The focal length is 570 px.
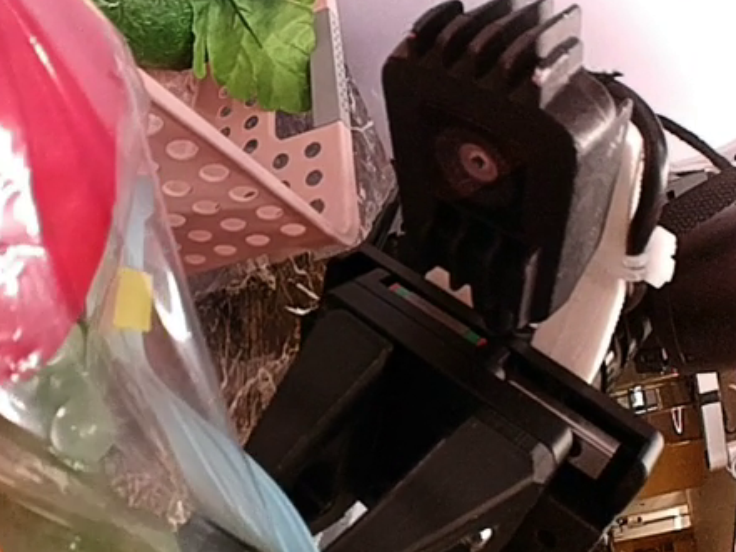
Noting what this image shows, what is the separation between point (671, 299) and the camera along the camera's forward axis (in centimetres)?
16.1

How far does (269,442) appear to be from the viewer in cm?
11.8

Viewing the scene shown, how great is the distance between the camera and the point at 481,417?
0.385ft

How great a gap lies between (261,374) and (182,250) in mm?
91

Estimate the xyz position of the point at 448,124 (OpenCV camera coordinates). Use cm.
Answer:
(1.3, -2.4, 8.8)

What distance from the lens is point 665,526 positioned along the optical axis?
144.51 inches

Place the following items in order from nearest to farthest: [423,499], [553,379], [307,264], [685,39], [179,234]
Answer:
[423,499] < [553,379] < [179,234] < [307,264] < [685,39]

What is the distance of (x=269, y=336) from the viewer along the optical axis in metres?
0.300

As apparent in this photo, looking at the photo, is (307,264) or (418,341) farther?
(307,264)

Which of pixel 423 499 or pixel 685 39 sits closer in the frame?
pixel 423 499

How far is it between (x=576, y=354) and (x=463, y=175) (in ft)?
0.226

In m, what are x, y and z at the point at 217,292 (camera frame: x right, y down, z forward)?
(-0.072, 0.008, 0.270)

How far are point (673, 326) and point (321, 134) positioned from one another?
0.163 m

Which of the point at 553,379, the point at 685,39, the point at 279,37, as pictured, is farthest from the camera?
the point at 685,39

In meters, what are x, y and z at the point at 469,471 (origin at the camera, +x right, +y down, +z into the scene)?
(0.021, 0.039, 0.109)

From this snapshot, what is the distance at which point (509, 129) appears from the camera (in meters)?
0.081

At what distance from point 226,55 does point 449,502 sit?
0.729ft

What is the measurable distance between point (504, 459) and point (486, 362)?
27 mm

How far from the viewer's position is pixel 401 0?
57.8cm

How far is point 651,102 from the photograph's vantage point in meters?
0.608

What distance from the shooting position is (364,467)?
0.151 metres

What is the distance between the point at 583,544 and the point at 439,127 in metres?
0.112
